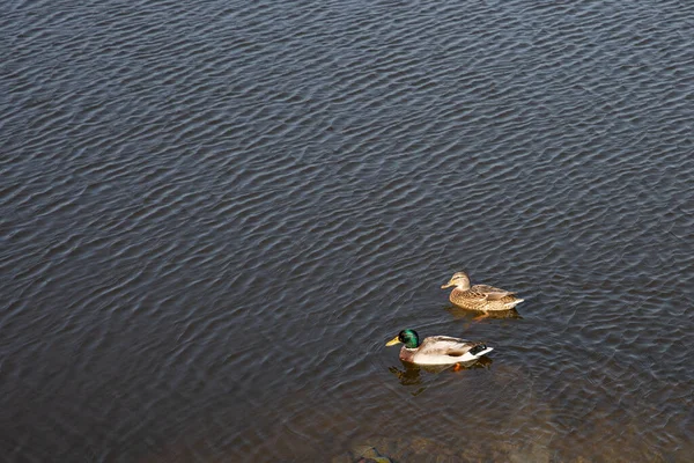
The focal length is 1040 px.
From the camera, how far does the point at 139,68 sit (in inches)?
1056

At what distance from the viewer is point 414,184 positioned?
869 inches

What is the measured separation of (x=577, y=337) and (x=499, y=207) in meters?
4.36

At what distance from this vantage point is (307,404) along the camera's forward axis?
1645 cm

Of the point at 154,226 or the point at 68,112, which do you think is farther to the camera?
the point at 68,112

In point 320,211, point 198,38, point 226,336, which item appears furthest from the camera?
point 198,38

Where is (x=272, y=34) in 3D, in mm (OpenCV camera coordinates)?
(-2032, -5370, 28312)

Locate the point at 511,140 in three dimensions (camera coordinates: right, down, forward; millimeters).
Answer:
(3715, -2047, 23438)

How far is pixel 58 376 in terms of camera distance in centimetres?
1723

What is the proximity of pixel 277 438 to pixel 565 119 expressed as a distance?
11731 mm

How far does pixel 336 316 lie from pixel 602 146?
8.17m

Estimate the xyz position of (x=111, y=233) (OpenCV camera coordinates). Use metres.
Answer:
(-4.72, 0.03, 20.86)

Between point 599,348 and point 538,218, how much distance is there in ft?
13.7

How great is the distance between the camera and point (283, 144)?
931 inches

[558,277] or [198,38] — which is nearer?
[558,277]

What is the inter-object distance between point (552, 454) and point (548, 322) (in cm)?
332

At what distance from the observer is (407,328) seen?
1842cm

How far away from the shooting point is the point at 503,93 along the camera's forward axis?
82.8 ft

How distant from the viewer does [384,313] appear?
1855cm

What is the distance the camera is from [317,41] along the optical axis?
91.7 ft

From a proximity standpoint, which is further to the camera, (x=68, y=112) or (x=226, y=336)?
(x=68, y=112)

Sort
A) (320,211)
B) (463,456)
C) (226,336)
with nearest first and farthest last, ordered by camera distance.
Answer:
(463,456), (226,336), (320,211)

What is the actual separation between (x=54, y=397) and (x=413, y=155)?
983 cm
